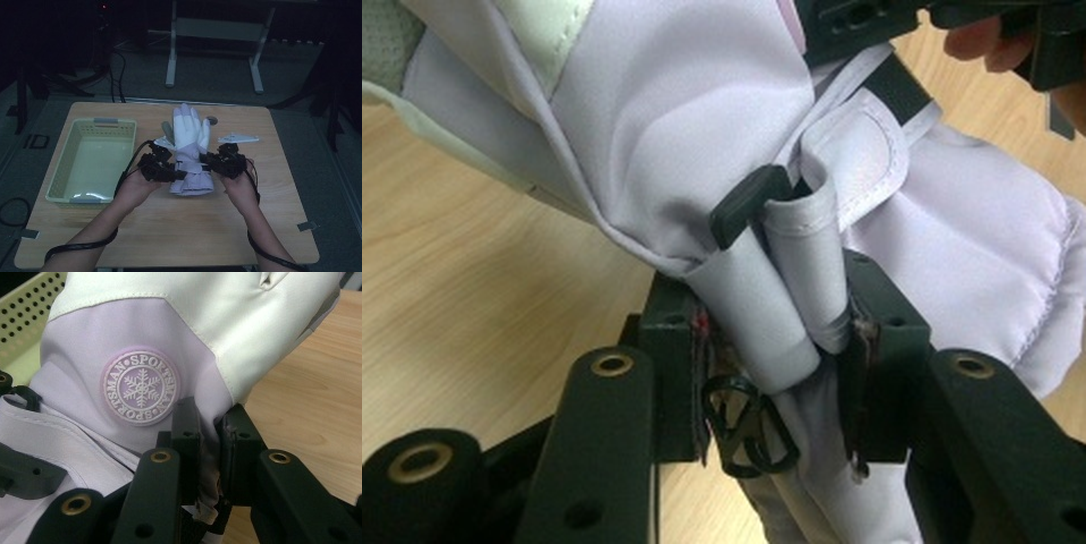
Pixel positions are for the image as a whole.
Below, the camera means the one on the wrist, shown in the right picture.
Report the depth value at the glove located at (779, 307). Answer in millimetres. Its depth is about 84 mm.
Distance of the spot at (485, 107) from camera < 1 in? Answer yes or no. no
